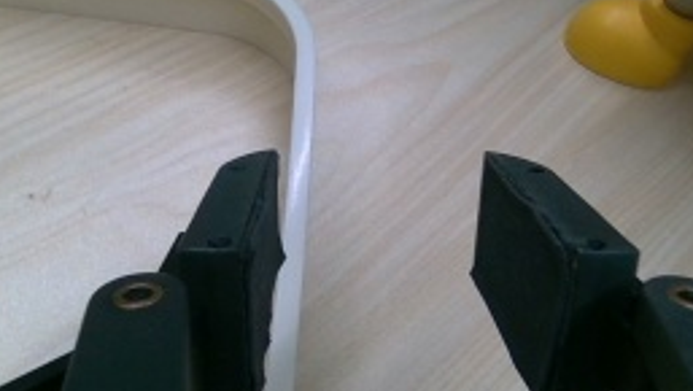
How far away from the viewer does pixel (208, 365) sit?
7.7 cm.
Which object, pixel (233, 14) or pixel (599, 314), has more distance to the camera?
Pixel (233, 14).
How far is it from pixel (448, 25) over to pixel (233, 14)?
8.8 cm.
